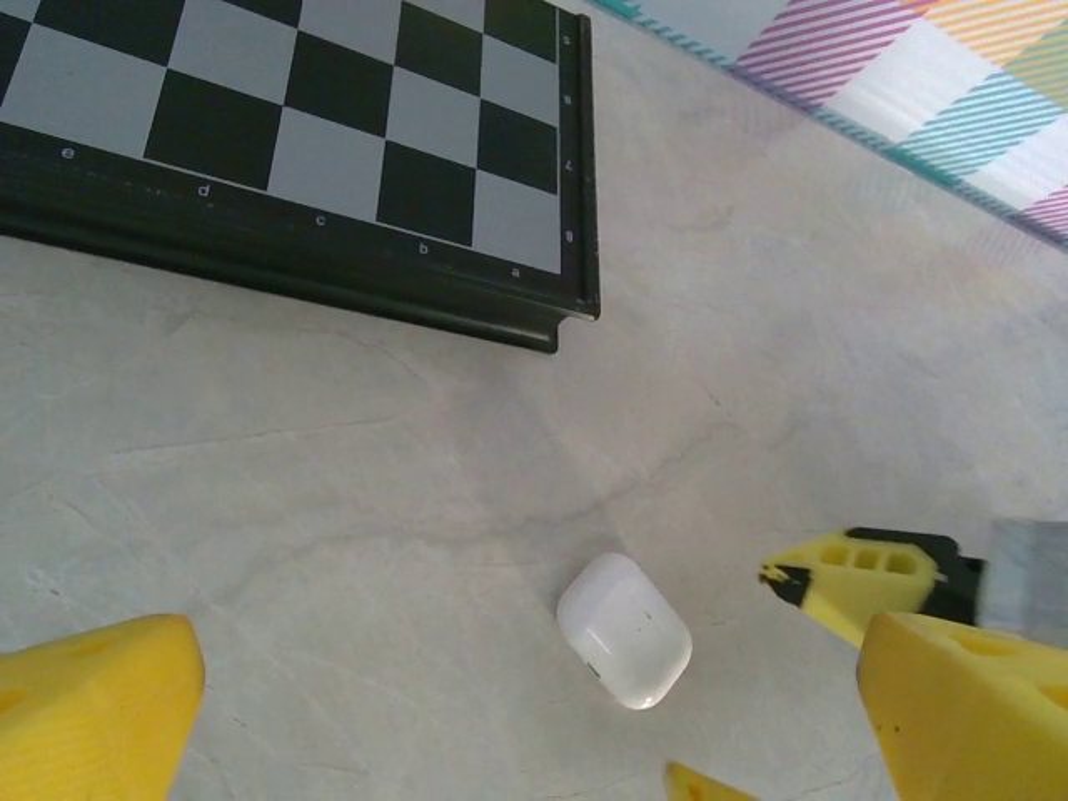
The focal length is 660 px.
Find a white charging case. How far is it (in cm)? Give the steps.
Position in the image: (618, 621)
Edges: (580, 576), (671, 686)
Size in pixels = √((671 − 580)² + (686 − 576)²) = 143 px
Real size ≈ 5.9 cm
Distance from the camera = focal length × real size ÷ size in pixels = 660 × 5.9 ÷ 143 = 27.2 cm
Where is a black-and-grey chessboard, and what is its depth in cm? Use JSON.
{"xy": [384, 157], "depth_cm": 26.1}
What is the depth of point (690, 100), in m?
0.43
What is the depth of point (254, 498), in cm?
23.8
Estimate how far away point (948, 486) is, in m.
0.42
